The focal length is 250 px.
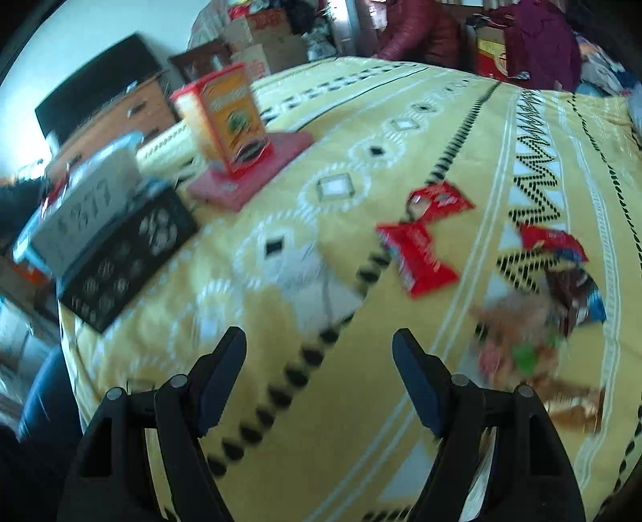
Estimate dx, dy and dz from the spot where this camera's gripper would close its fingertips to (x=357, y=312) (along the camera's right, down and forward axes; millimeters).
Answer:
(25, -3, 44)

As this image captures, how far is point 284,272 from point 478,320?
0.525 feet

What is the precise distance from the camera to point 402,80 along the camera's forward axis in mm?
524

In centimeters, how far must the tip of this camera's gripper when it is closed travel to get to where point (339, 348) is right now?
3.8

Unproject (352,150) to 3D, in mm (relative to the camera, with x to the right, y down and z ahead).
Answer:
(43, -158, 308)

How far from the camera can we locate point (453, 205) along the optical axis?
0.716ft

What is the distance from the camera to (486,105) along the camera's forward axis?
0.38 m

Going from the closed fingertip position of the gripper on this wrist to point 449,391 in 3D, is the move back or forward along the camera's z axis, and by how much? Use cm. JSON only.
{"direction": "back", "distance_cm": 6.3}

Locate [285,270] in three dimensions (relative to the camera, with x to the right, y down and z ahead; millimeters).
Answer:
(-30, 4, 208)

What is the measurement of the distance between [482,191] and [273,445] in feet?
1.01

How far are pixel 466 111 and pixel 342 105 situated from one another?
0.852 ft

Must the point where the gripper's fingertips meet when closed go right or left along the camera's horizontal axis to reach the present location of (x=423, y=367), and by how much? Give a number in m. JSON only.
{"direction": "right", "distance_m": 0.037}

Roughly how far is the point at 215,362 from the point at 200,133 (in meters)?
0.30

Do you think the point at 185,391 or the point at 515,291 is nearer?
the point at 185,391

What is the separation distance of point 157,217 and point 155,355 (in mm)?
143

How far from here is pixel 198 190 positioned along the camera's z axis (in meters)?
0.31

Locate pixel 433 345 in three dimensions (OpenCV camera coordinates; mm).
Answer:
(76, 54, 147)

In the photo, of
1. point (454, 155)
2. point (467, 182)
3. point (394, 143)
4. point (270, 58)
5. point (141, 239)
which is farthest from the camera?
point (270, 58)

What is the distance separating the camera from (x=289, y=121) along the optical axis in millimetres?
413

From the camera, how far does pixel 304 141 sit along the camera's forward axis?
333mm

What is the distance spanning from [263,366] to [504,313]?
0.18 metres

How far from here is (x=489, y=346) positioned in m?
0.13

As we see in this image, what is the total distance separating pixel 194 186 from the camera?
1.061 feet

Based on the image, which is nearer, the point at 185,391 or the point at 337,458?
the point at 185,391

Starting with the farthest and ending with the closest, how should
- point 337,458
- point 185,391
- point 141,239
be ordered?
1. point 141,239
2. point 337,458
3. point 185,391

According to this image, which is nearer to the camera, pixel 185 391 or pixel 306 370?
pixel 185 391

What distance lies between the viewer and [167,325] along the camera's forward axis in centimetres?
19.4
